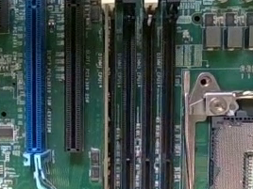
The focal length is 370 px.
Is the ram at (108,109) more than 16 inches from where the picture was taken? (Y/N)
N
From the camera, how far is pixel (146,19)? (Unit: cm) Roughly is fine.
19 centimetres
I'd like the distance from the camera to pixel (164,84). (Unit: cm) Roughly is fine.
20 centimetres
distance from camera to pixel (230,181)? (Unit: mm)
197 millimetres
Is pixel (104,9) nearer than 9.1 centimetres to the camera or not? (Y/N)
N
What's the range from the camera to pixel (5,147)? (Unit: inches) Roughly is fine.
8 inches
